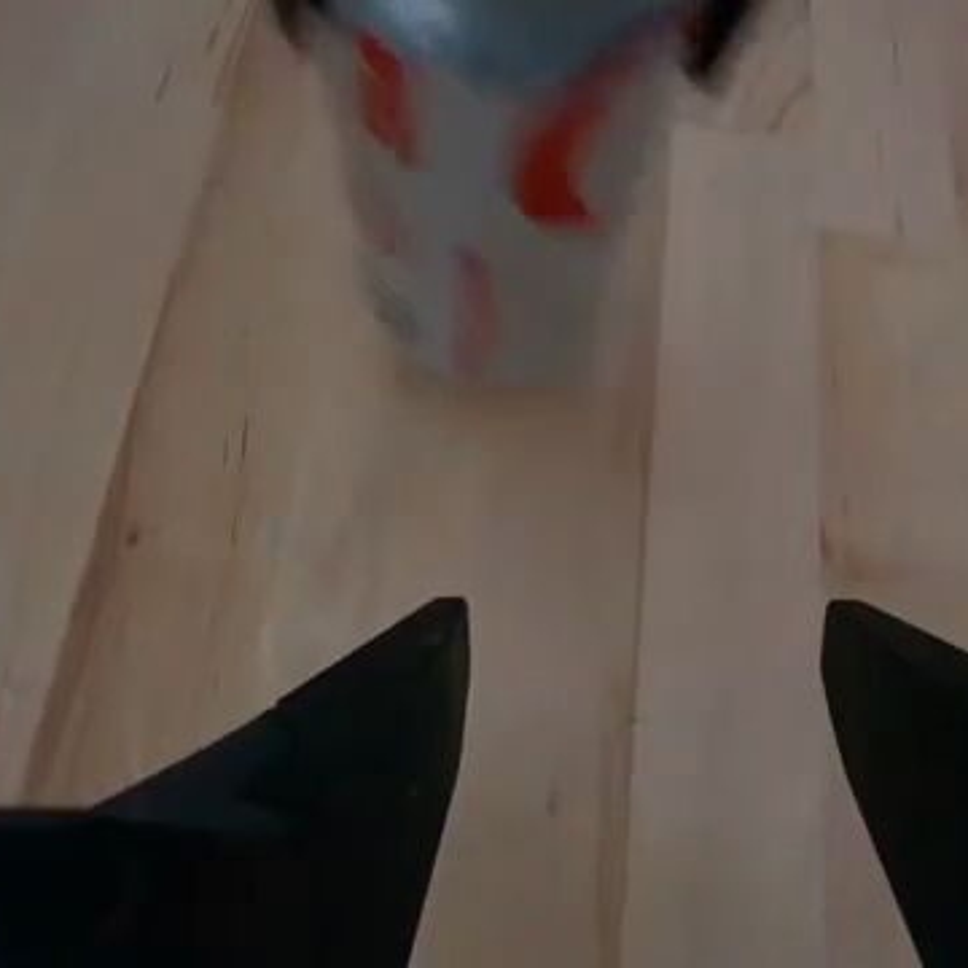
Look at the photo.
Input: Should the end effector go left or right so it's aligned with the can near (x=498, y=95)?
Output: Left
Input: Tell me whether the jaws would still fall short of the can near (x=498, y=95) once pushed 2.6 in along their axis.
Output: No
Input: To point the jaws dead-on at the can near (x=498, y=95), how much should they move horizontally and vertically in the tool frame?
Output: Left by 0.8 in / up by 2.6 in
